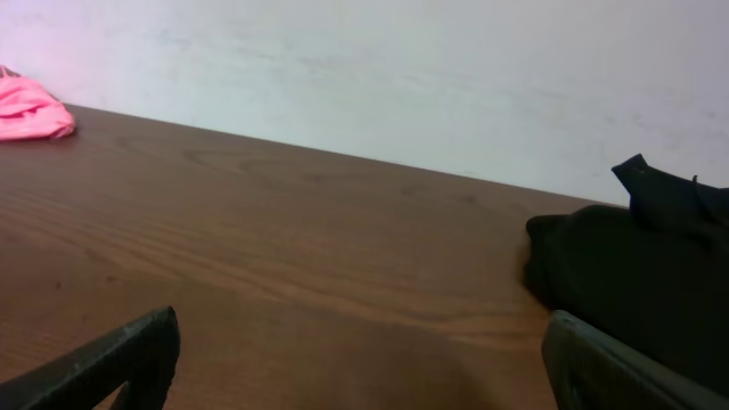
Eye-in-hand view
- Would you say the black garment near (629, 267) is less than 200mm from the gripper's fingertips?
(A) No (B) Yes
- (A)
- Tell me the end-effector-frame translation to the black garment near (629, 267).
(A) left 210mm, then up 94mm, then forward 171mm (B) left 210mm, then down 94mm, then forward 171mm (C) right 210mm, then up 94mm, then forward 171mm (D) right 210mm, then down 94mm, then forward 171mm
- (D)
